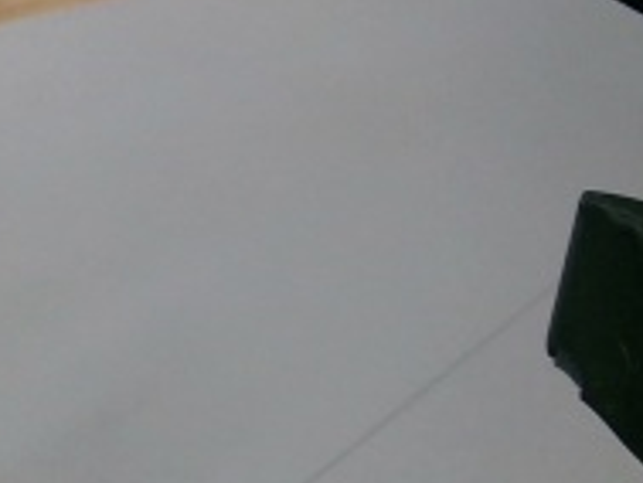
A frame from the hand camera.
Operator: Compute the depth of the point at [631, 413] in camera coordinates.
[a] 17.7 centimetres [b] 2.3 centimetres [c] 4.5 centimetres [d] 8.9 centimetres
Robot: [d]
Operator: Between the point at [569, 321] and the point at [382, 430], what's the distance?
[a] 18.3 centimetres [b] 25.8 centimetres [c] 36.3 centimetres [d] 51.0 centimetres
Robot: [a]
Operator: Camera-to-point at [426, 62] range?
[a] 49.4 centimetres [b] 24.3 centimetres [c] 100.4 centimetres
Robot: [a]
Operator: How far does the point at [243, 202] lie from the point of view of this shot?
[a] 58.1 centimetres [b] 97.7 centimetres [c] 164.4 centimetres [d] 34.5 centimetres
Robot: [d]
